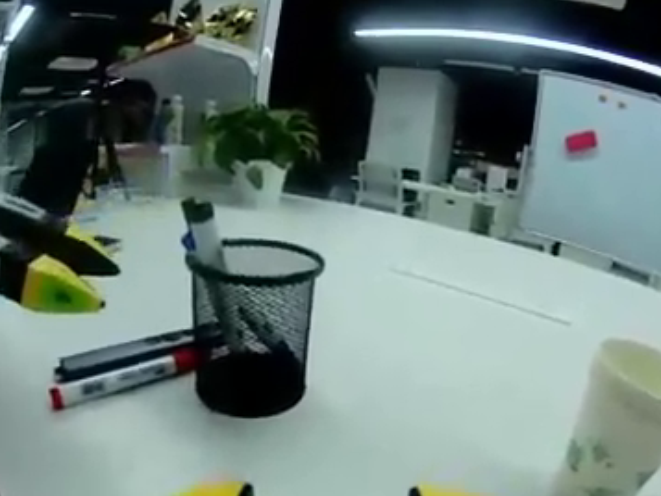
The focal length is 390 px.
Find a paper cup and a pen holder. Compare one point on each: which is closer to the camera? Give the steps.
Paper cup: at (643, 400), depth ≈ 13.0 cm
Pen holder: at (256, 300), depth ≈ 21.1 cm
Compare the depths: 13.0 < 21.1
Closer to the camera: paper cup
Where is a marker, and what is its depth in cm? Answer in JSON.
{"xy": [162, 369], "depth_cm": 26.2}
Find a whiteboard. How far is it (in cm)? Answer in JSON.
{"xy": [660, 198], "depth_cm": 89.9}
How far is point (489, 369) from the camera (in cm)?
33.9
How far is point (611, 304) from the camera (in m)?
0.614
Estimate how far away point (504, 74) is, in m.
4.824
